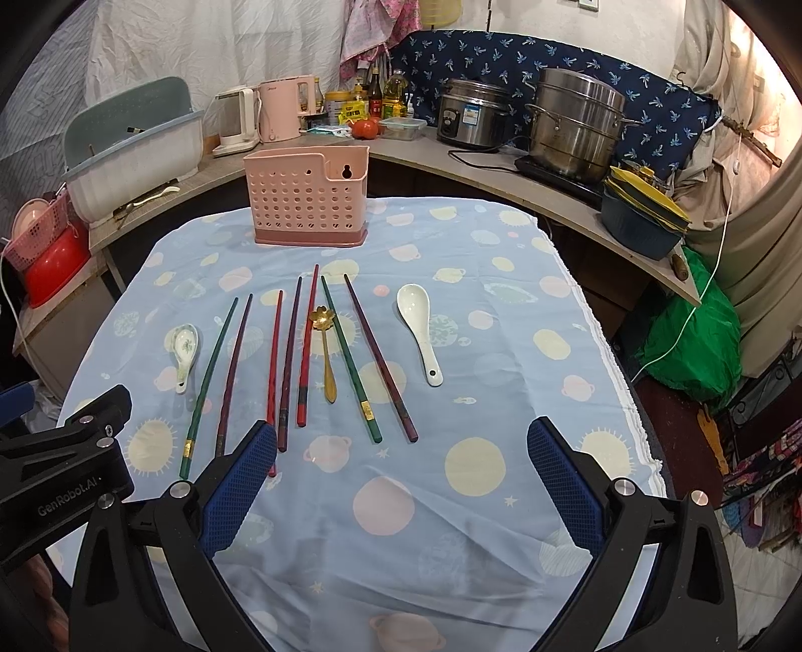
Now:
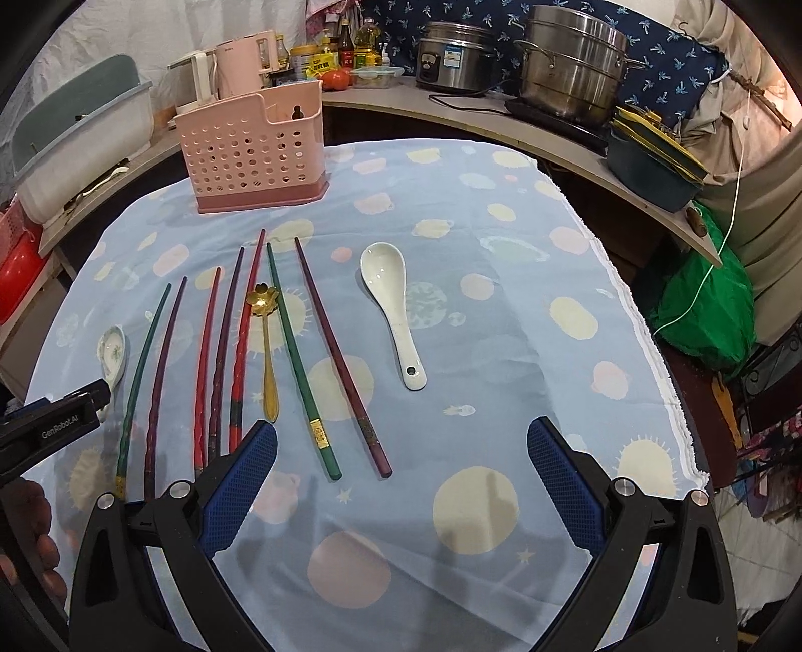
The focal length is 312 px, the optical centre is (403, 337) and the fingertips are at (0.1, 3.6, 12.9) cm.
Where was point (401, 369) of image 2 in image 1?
[425, 372]
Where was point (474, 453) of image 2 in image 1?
[474, 428]
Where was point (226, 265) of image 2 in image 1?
[288, 289]
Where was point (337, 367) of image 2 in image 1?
[380, 368]
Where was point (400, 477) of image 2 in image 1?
[423, 442]
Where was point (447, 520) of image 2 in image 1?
[455, 472]
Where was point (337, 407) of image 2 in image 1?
[379, 394]
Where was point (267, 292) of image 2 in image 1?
[326, 313]
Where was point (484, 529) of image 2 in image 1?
[481, 480]
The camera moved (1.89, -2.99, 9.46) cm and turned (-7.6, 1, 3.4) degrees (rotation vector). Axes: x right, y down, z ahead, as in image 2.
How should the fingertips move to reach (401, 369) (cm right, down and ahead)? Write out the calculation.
Match in image 1: (425, 372)
Lens distortion: small
Corrected for the turn = (425, 372) rotated by (7.6, -1, -3.4) degrees = (420, 329)
Shift in y = 329 - 369 = -40 px
Pixels from centre = 329 - 337 = -8 px
Depth = (focal length × move down - pixels from centre × move ahead) / shift = (312 × (-2.99) - (-8) × 9.46) / (-40) = (-932.88 - (-75.68)) / (-40) = -857.2 / (-40) = 21.4 cm
Right of the camera = (x - centre x) × depth / focal length = (401 - 403) × 21.4 / 312 = -0.1 cm
Down from the camera = (y - centre y) × depth / focal length = (369 - 337) × 21.4 / 312 = 2.2 cm
Offset = (right, down, depth) - fingertips = (-0.1, 2.2, 21.4) - (0.1, 3.6, 12.9) = (-0.2, -1.4, 8.5) cm
Between the fingers? no
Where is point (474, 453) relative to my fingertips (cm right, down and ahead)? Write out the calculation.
Match in image 1: (474, 428)
Lens distortion: small
Corrected for the turn = (474, 428) rotated by (7.6, -1, -3.4) degrees = (470, 380)
Shift in y = 380 - 453 = -73 px
Pixels from centre = 380 - 337 = 43 px
Depth = (focal length × move down - pixels from centre × move ahead) / shift = (312 × (-2.99) - 43 × 9.46) / (-73) = (-932.88 - 406.78) / (-73) = -1339.66 / (-73) = 18.4 cm
Right of the camera ≈ 4.5 cm
Down from the camera ≈ 7.3 cm
Offset = (right, down, depth) - fingertips = (4.5, 7.3, 18.4) - (0.1, 3.6, 12.9) = (4.4, 3.7, 5.5) cm
Between the fingers? no
